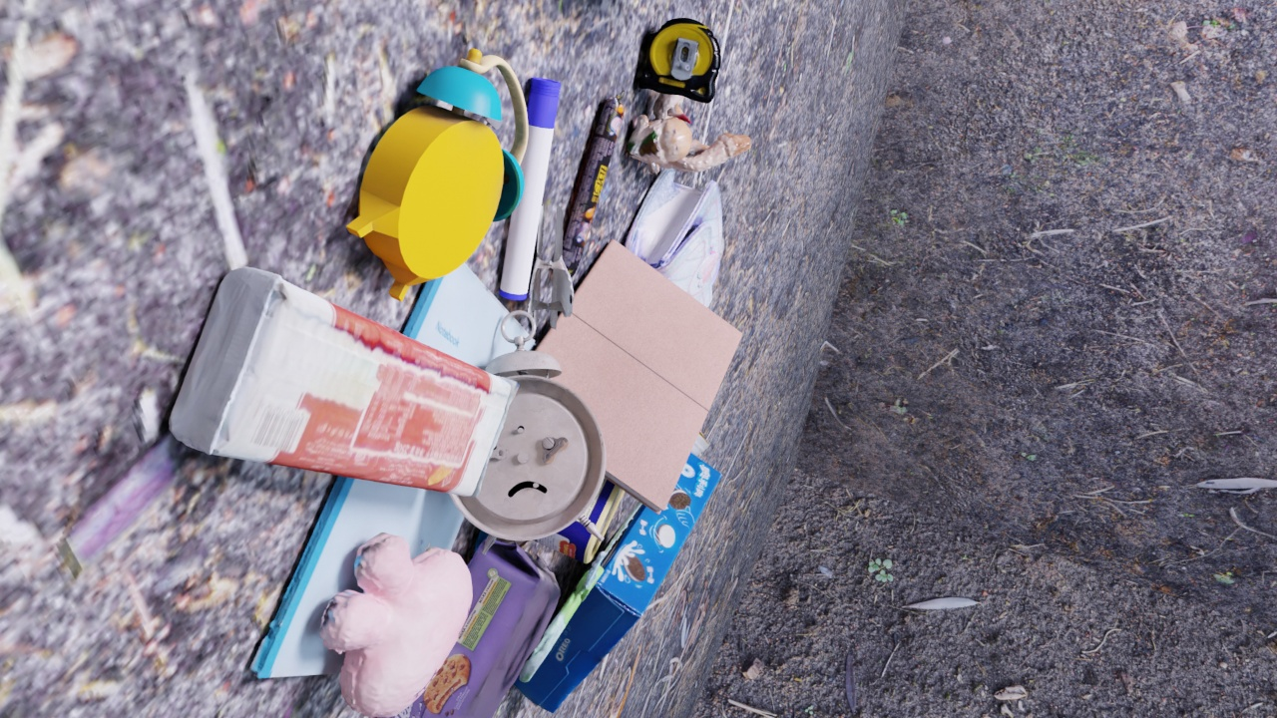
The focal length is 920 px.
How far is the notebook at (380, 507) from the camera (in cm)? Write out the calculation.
Opposite edges: (476, 274), (291, 677)
Physical size ≈ 28.1 cm
Size in the image = √((476 - 291)² + (677 - 274)²) = 443 px
Depth = focal length · physical size / size in the image = 920 · 28.1 / 443 = 58.4 cm
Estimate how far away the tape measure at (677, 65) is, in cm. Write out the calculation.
Opposite edges: (640, 49), (721, 65)
Physical size ≈ 6.5 cm
Size in the image = √((721 - 640)² + (65 - 49)²) = 83 px
Depth = focal length · physical size / size in the image = 920 · 6.5 / 83 = 72.0 cm
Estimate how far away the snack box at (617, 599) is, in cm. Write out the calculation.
Opposite edges: (708, 464), (534, 704)
Physical size ≈ 30.6 cm
Size in the image = √((708 - 534)² + (704 - 464)²) = 296 px
Depth = focal length · physical size / size in the image = 920 · 30.6 / 296 = 95.1 cm
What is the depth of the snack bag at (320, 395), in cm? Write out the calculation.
Opposite edges: (194, 347), (489, 457)
Physical size ≈ 16.0 cm
Size in the image = √((489 - 194)² + (457 - 347)²) = 315 px
Depth = focal length · physical size / size in the image = 920 · 16.0 / 315 = 46.7 cm
